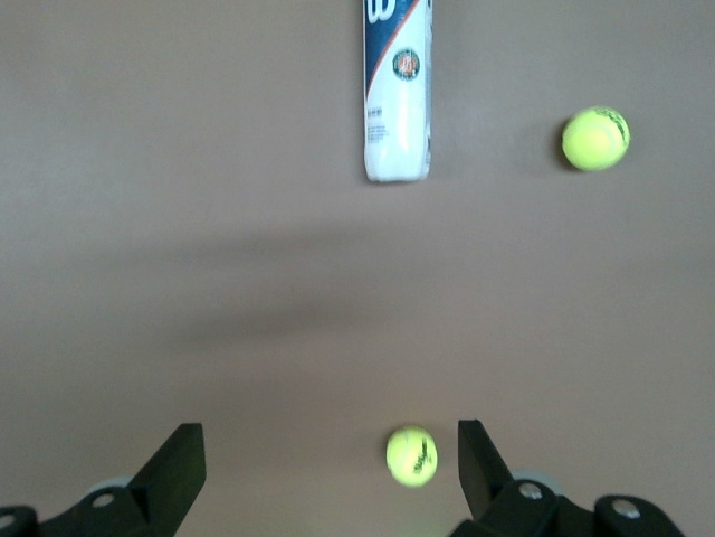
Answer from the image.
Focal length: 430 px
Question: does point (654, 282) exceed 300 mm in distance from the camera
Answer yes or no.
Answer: Yes.

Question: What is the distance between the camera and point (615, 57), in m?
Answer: 0.495 m.

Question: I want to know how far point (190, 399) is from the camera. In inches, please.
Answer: 23.6 in.

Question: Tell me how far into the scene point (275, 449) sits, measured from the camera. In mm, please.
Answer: 613 mm.

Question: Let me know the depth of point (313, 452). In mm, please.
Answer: 613 mm.

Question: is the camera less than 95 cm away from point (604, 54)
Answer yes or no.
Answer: Yes.

